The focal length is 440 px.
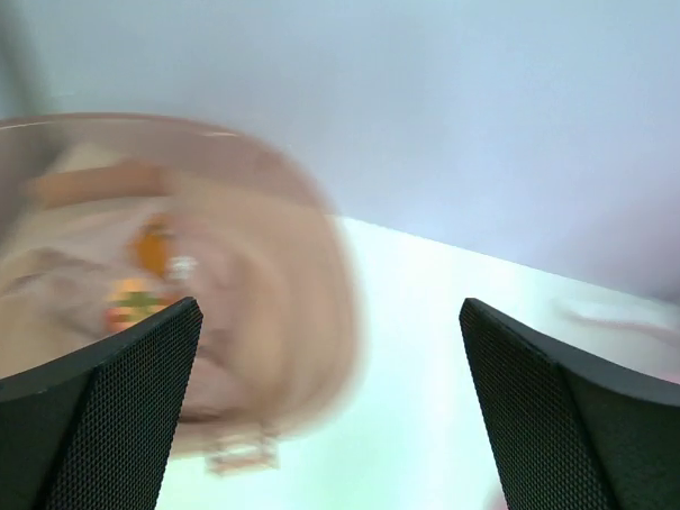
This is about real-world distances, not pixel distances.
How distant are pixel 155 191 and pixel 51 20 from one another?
0.199 m

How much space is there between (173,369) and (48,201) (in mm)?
481

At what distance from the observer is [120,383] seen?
0.313ft

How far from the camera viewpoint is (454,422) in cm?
54.5

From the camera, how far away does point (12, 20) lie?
17.19 inches

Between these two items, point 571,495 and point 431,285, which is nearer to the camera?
point 571,495

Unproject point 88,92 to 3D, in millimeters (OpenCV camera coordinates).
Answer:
(-294, -190, 505)

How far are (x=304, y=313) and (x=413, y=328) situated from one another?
0.638 ft

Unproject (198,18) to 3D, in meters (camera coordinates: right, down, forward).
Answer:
(-0.138, -0.231, 0.422)

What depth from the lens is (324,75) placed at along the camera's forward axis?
18.30 inches

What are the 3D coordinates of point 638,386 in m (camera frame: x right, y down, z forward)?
(0.053, 0.023, 0.077)

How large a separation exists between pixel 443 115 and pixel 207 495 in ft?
1.554

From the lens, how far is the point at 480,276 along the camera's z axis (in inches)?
26.84

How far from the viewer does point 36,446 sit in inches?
2.70

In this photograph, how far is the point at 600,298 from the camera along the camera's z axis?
72.1cm

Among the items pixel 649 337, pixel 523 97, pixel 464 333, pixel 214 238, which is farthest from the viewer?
pixel 649 337

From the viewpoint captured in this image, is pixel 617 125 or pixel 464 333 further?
pixel 617 125

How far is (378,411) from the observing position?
527 mm

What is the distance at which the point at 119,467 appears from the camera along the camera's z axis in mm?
95

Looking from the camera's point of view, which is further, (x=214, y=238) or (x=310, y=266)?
(x=214, y=238)

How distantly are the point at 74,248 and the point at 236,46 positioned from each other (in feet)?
1.009

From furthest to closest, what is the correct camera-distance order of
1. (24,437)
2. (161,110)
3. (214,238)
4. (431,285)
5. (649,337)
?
(649,337)
(431,285)
(214,238)
(161,110)
(24,437)

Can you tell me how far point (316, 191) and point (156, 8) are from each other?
0.289m
